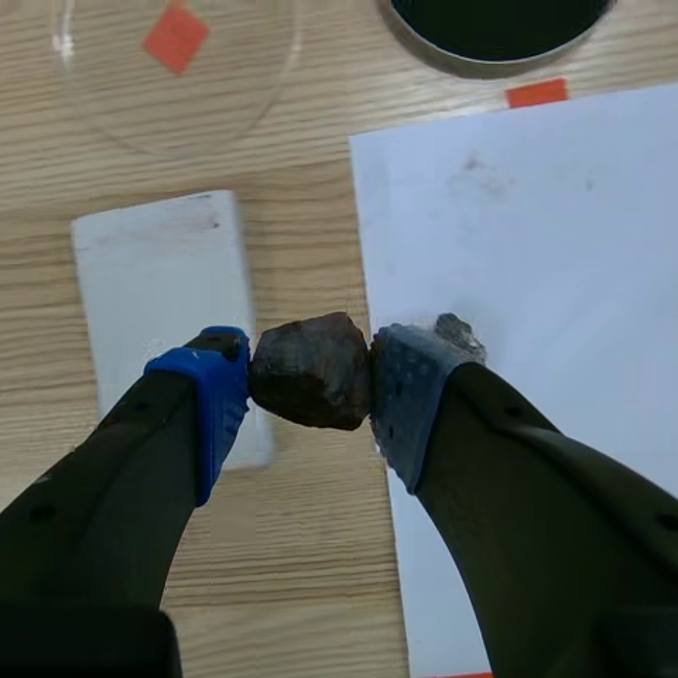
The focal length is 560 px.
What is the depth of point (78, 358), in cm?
21.3
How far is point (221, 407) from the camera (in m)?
0.12
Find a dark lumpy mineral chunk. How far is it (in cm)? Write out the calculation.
Position in the image: (310, 375)
Edges: (249, 371), (369, 371)
Size in pixels = 369 - 249 = 120 px
Actual size: about 2.7 cm
Depth = focal length * actual size / size in pixels = 560 * 2.7 / 120 = 12.6 cm
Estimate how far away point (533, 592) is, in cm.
8.0
